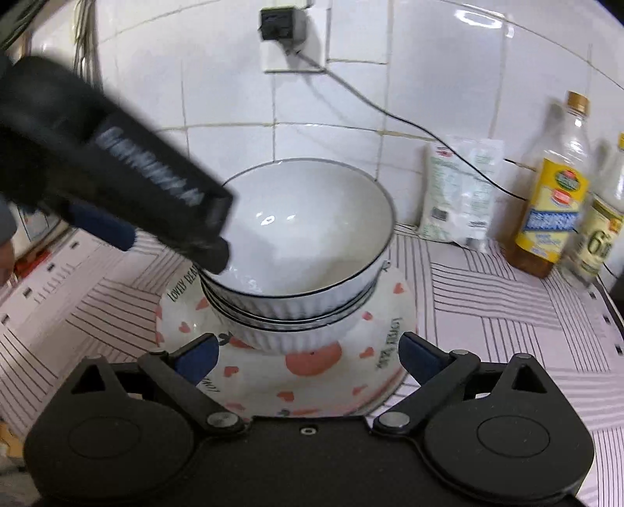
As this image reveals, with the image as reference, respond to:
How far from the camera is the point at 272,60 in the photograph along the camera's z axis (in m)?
0.309

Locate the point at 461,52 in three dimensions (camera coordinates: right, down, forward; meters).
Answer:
(0.189, -0.266, 0.243)

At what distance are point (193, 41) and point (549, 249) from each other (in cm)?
57.8

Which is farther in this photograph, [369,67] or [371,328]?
[369,67]

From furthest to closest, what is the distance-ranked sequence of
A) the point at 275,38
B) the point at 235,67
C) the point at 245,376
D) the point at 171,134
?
the point at 171,134 > the point at 235,67 > the point at 275,38 > the point at 245,376

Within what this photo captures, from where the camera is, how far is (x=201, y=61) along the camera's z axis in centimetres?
32.6

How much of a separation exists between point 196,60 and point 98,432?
1.518 feet

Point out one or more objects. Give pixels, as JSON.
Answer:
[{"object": "power cord", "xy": [389, 114]}]

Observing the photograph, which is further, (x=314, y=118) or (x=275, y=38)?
(x=314, y=118)

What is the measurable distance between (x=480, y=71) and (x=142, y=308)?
1.605ft

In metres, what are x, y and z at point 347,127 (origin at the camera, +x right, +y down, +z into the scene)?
(0.053, -0.191, 0.355)

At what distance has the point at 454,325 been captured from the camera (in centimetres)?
28.0

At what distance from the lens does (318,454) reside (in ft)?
0.157

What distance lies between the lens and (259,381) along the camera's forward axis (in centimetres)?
20.8

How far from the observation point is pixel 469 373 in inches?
2.92

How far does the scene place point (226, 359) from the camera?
218 mm

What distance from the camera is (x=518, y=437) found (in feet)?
0.137

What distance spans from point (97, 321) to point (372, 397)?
0.951 ft
